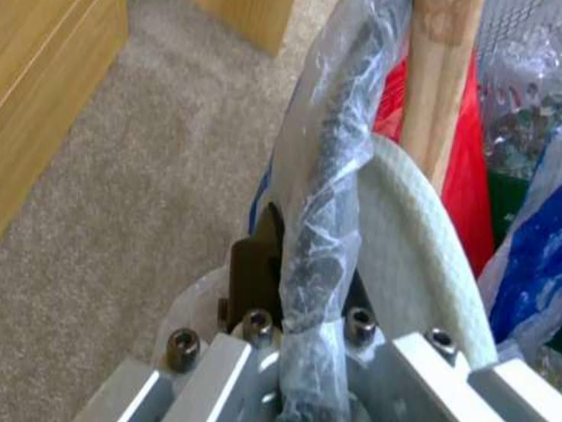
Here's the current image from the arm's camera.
Calculate the distance from the surface at (56, 404) to the surface at (150, 12). Use cm. Answer: 34.3
Who's farther from the camera here, the surface at (86, 230) or the surface at (218, 146)? Answer: surface at (218, 146)
Tell me whether the surface at (56, 404) is closer to the camera than the surface at (176, 118). (yes/no) Answer: yes
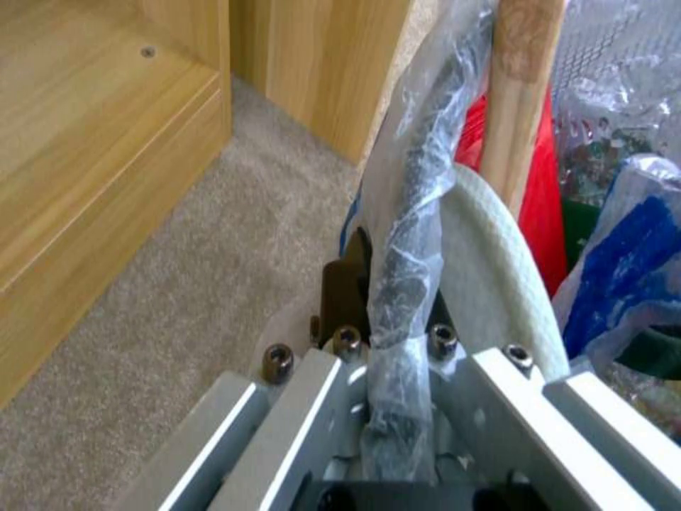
Calculate the distance from the surface at (89, 321) to the surface at (347, 349). Use cm. Answer: 34.4
Who's farther from the camera here, the surface at (347, 349) or the surface at (71, 490)? Answer: surface at (71, 490)
Tell me whether the surface at (89, 321) is closer to the camera than the surface at (175, 194). (yes/no) Answer: yes
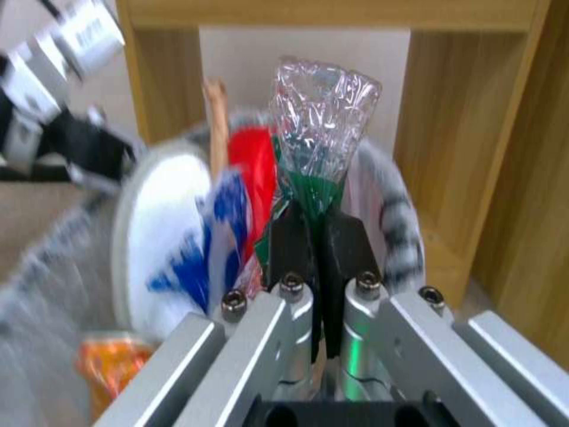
Calculate the distance from the surface at (553, 284) to the surface at (144, 67). Use cm. Answer: 70.3
Who's farther from the camera here, the surface at (550, 109) or the surface at (144, 67)? Answer: surface at (550, 109)
Tell me whether the surface at (501, 197) is closer to the camera than the surface at (502, 119). (yes/no) Answer: no
